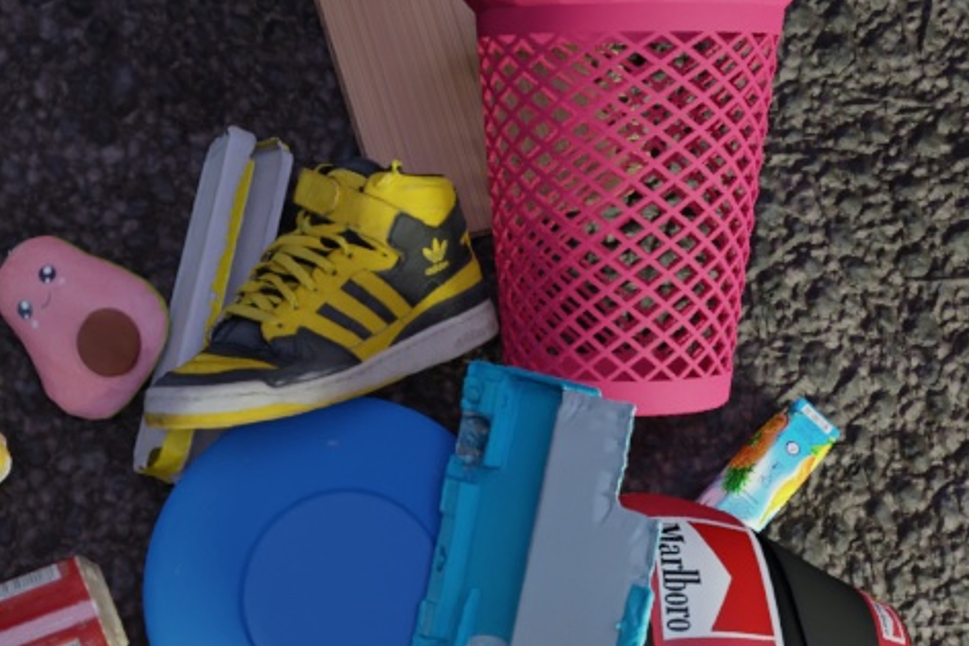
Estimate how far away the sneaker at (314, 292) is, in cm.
104.5
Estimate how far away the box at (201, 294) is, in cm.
109.7
